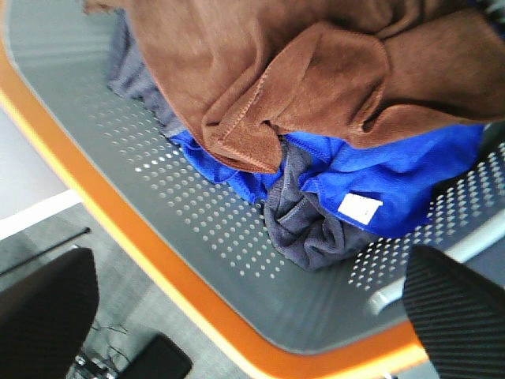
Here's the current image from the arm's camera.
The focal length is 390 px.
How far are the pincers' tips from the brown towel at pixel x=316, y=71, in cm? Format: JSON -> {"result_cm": 19.7}
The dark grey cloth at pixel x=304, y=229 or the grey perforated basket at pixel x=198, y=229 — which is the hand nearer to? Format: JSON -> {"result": "grey perforated basket"}
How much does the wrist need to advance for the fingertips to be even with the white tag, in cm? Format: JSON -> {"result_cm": 18.7}
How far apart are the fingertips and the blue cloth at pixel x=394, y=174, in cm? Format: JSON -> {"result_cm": 21.7}
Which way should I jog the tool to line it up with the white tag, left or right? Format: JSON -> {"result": "right"}
